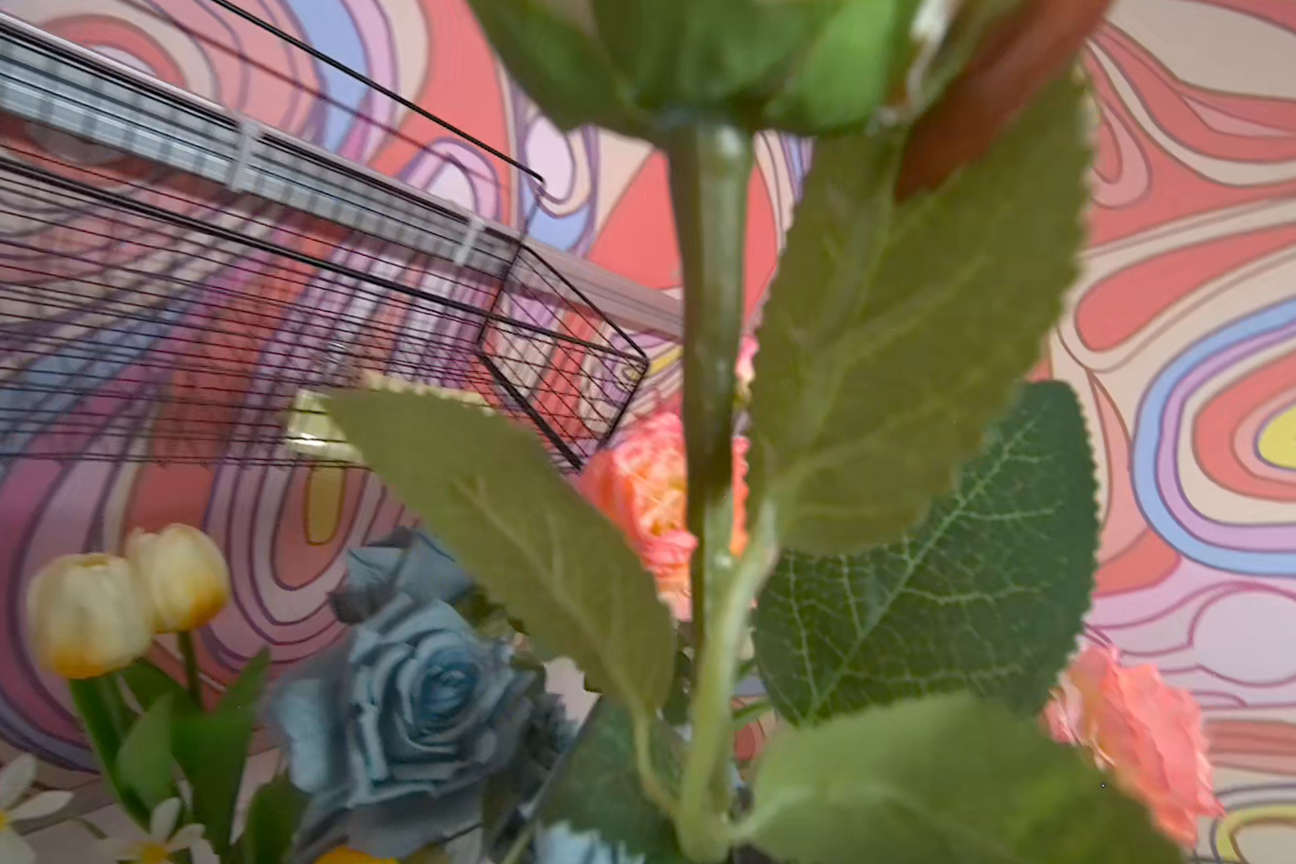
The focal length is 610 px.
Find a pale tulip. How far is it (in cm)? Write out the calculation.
Location: (90, 624)
Endpoints: (74, 555), (101, 674)
Size in pixels = √((101 - 74)² + (674 - 555)²) = 122 px
Actual size ≈ 4.4 cm
Depth = focal length · actual size / size in pixels = 610 · 4.4 / 122 = 22.0 cm
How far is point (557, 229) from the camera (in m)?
0.523
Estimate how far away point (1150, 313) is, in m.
0.590
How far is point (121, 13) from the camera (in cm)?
28.6
